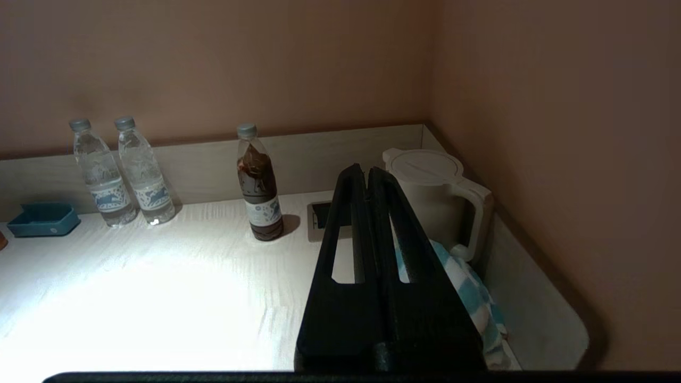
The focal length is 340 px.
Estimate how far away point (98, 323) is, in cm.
53.8
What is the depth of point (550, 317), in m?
0.375
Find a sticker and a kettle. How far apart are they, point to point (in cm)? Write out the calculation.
Sticker: pixel (263, 213), depth ≈ 64.6 cm
Kettle: pixel (426, 171), depth ≈ 50.8 cm
Gap in the image plane ≈ 28.2 cm
Depth gap = 64.6 − 50.8 = 13.8 cm
Distance = √(gap in the image plane² + depth gap²) = √(28.2² + 13.8²) = 31.4 cm
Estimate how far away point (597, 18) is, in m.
0.305
